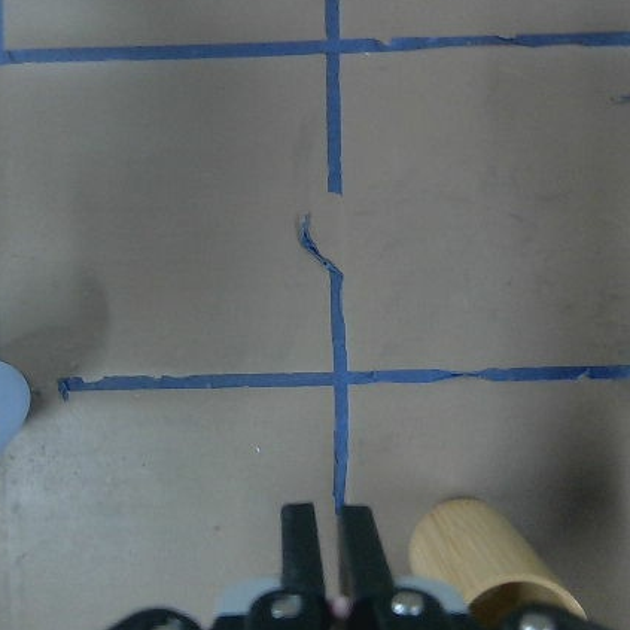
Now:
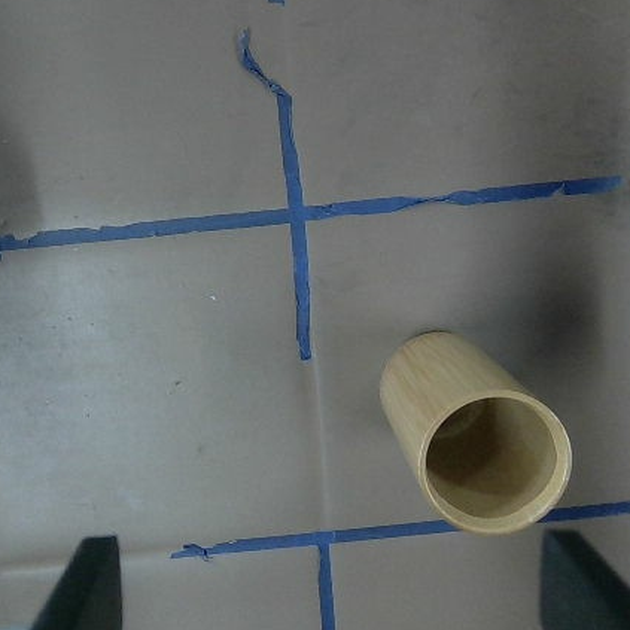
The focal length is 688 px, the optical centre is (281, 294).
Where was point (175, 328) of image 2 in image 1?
[219, 475]
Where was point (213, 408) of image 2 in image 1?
[248, 555]
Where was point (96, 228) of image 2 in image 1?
[157, 377]
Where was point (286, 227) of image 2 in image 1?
[330, 389]
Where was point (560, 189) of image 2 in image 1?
[585, 373]
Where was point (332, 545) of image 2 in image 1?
out of view
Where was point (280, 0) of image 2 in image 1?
[339, 192]
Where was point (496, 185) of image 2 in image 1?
[526, 365]
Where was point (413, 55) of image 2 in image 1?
[454, 246]
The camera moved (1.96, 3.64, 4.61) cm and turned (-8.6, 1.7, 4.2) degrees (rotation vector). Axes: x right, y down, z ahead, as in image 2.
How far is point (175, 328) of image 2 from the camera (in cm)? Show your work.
Match in image 1: (219, 475)
Lens distortion: small
Without the rotation = (219, 475) rotated by (8.6, -1.7, -4.2) degrees = (210, 373)
Parallax in y = 373 - 328 = 45 px
Pixels from centre = 373 - 294 = 79 px
Depth = (focal length × move down - pixels from centre × move ahead) / parallax = (688 × 3.64 - 79 × 4.61) / 45 = (2504.32 - 364.19) / 45 = 2140.13 / 45 = 47.6 cm
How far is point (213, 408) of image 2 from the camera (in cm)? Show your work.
Match in image 1: (248, 555)
Lens distortion: small
Without the rotation = (248, 555) rotated by (8.6, -1.7, -4.2) degrees = (244, 445)
Parallax in y = 445 - 408 = 37 px
Pixels from centre = 445 - 294 = 151 px
Depth = (focal length × move down - pixels from centre × move ahead) / parallax = (688 × 3.64 - 151 × 4.61) / 37 = (2504.32 - 696.11) / 37 = 1808.21 / 37 = 48.9 cm
